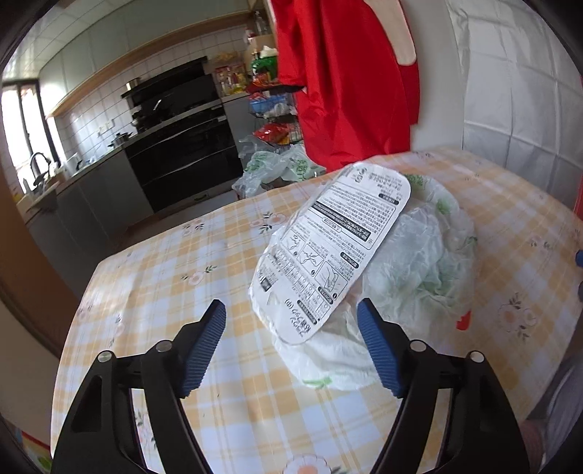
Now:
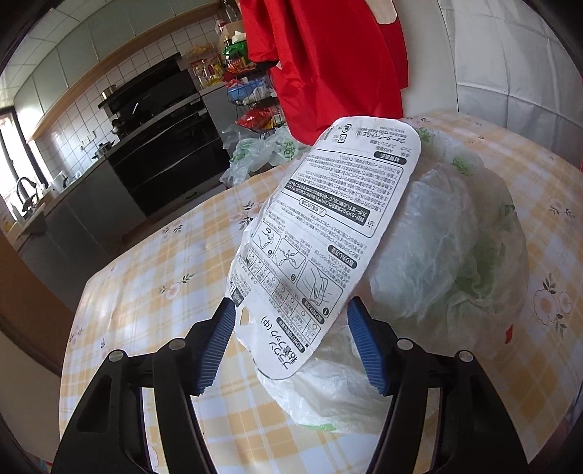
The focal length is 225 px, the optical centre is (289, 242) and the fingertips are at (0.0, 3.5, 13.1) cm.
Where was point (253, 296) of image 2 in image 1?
[280, 284]
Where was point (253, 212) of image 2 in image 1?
[272, 221]
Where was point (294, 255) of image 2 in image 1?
[315, 257]
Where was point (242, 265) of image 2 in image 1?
[271, 260]
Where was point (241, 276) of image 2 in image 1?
[270, 269]
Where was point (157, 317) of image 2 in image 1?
[179, 299]
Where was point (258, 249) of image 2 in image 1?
[285, 250]
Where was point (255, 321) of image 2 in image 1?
[280, 302]
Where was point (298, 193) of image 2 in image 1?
[322, 213]
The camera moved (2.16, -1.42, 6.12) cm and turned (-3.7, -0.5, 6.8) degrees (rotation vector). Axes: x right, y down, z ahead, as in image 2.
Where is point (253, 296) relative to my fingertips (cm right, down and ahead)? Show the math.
In image 1: (280, 284)
Lens distortion: small
Corrected for the turn = (280, 284) rotated by (3.7, 0.5, -6.8) degrees = (286, 270)
Parallax in x = 286 - 253 = 33 px
Pixels from centre = 286 - 289 = -3 px
Depth = (focal length * move right - pixels from centre * move ahead) / parallax = (225 * 2.16 - (-3) * 6.12) / 33 = (486 - (-18.36)) / 33 = 504.36 / 33 = 15.3 cm
Right of the camera = (x - centre x) * depth / focal length = (253 - 289) * 15.3 / 225 = -2.4 cm
Down from the camera = (y - centre y) * depth / focal length = (296 - 242) * 15.3 / 225 = 3.7 cm
From the fingertips = (right, down, depth) - fingertips = (-2.4, 3.7, 15.3) - (0.0, 3.5, 13.1) = (-2.4, 0.2, 2.2) cm
Between the fingers? no
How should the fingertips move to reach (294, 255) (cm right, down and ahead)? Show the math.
In image 1: (315, 257)
Lens distortion: small
Corrected for the turn = (315, 257) rotated by (3.7, 0.5, -6.8) degrees = (318, 239)
Parallax in x = 318 - 294 = 24 px
Pixels from centre = 318 - 289 = 29 px
Depth = (focal length * move right - pixels from centre * move ahead) / parallax = (225 * 2.16 - 29 * 6.12) / 24 = (486 - 177.48) / 24 = 308.52 / 24 = 12.9 cm
Right of the camera = (x - centre x) * depth / focal length = (294 - 289) * 12.9 / 225 = 0.3 cm
Down from the camera = (y - centre y) * depth / focal length = (255 - 242) * 12.9 / 225 = 0.7 cm
From the fingertips = (right, down, depth) - fingertips = (0.3, 0.7, 12.9) - (0.0, 3.5, 13.1) = (0.3, -2.8, -0.2) cm
Between the fingers? no
